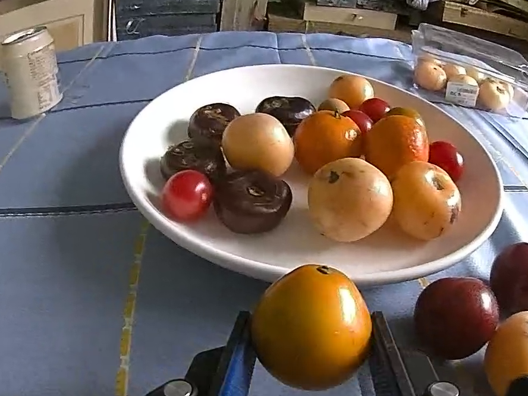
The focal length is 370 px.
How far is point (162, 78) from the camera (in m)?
0.368
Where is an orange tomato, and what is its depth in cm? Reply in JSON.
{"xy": [311, 327], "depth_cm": 9.9}
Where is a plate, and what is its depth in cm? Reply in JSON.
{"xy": [480, 235], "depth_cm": 17.8}
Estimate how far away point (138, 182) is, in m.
0.182
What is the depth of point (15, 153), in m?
0.243
